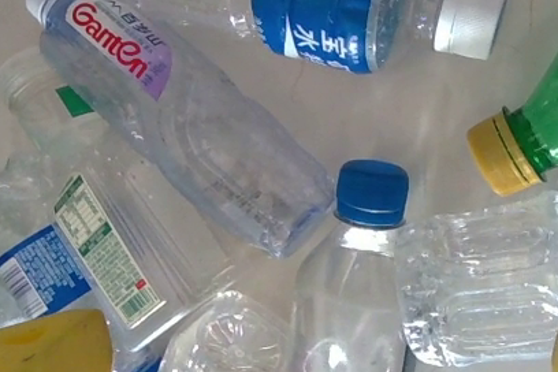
Is it left or right that the yellow cap at [499, 157] needs to move in order to be horizontally centred in the image?
Answer:
left
In this gripper camera view, is the yellow cap at [499, 157] too wide to fit between fingers that open to 0.03m? Return a boolean.
Answer:
false
